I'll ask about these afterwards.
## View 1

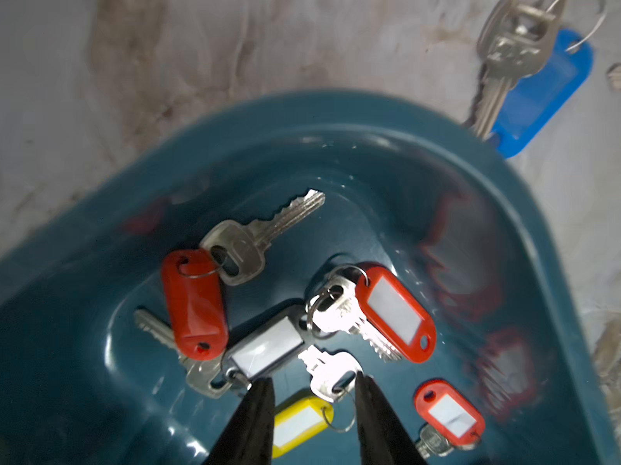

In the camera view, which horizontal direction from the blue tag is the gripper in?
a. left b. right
a

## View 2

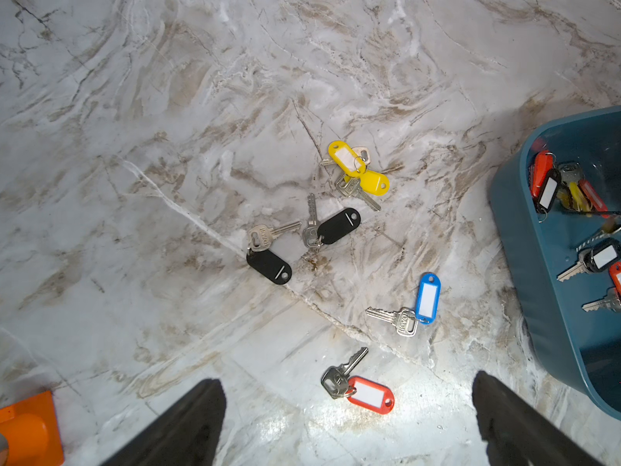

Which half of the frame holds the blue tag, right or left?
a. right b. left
a

